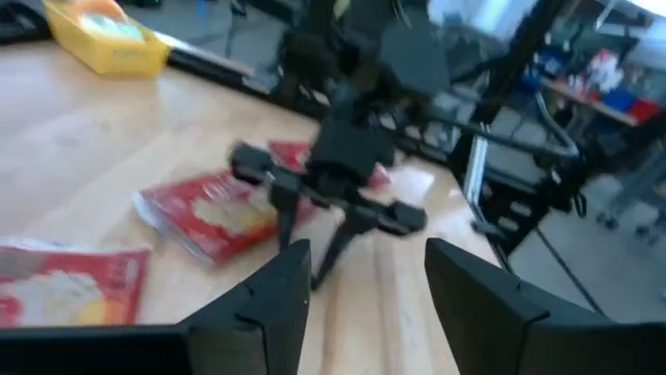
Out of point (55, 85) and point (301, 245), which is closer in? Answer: point (301, 245)
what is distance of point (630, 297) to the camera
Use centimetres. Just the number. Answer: 233.2
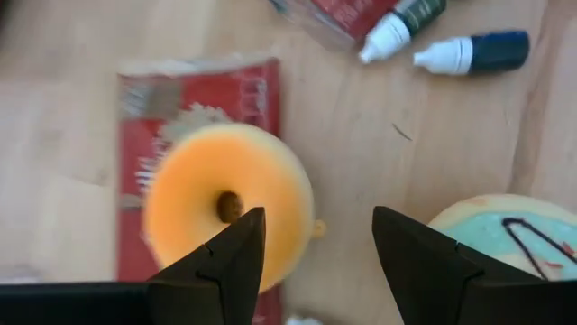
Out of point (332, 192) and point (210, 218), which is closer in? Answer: point (210, 218)
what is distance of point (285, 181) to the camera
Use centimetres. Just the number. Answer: 12.3
